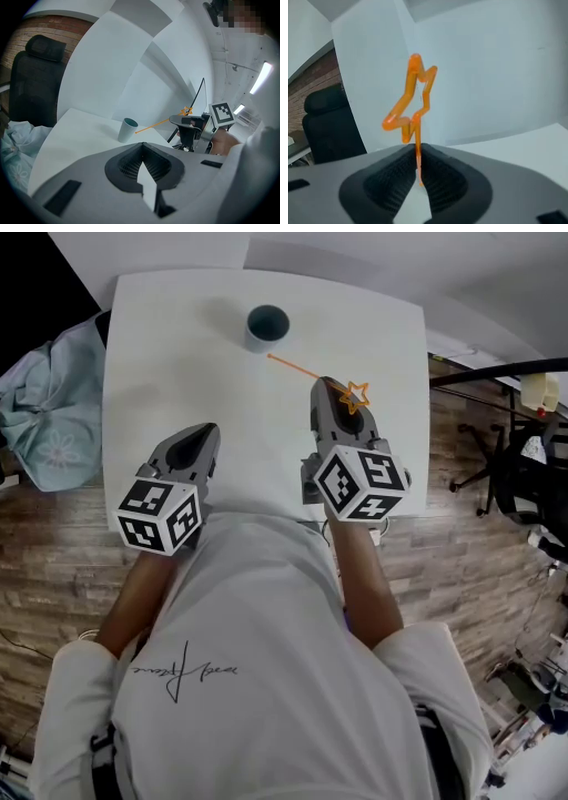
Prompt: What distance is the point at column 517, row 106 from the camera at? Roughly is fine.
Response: 544 mm or so.

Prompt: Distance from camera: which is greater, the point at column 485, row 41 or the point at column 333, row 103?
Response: The point at column 333, row 103, I'd say.

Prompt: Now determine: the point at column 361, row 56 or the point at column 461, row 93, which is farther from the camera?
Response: Farther: the point at column 461, row 93

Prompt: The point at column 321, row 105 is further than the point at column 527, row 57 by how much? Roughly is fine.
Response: Depth difference is 204 mm.

